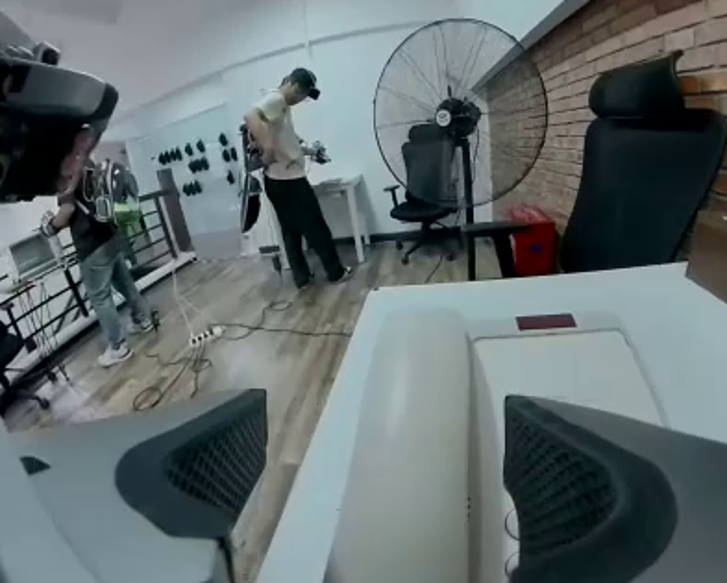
Q: What's the range from the camera to the cream telephone handset near (404, 482)? A rough figure will do. Answer in a sentence.
A: The camera is 91 millimeters from the cream telephone handset near (404, 482).
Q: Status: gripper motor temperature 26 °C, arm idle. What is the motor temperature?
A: 26 °C
Q: At what distance from the camera does the surface at (346, 526) appear? A rough figure will do. Answer in a sentence.
A: It's roughly 87 millimeters from the lens.
Q: Estimate, in the real 3D scene, the distance from the cream telephone handset near (404, 482) to the surface at (328, 358). A rough figure will do. Tell me briefly.
A: Estimated: 1416 millimeters.
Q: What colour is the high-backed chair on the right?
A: The chair on the right is black.
Q: From the viewpoint of this shot, is the surface at (224, 163) under 9400 millimeters away?
A: yes
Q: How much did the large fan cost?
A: I can't tell the fan's price from the photo.
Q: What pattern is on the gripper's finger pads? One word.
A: Grid
